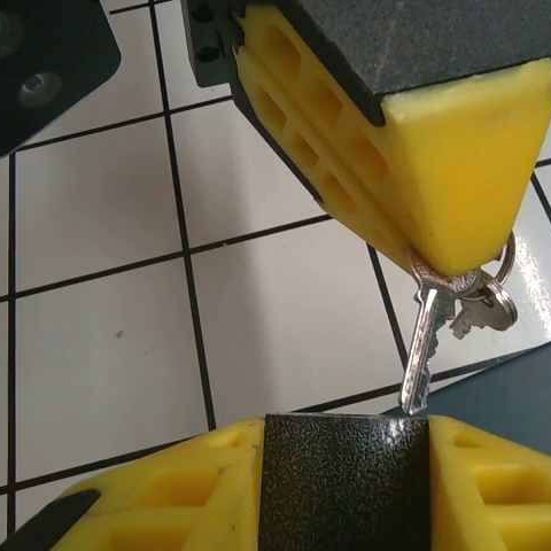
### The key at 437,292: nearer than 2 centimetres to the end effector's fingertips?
No.

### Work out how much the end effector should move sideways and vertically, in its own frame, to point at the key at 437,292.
2.0 centimetres to the right / 2.7 centimetres up.

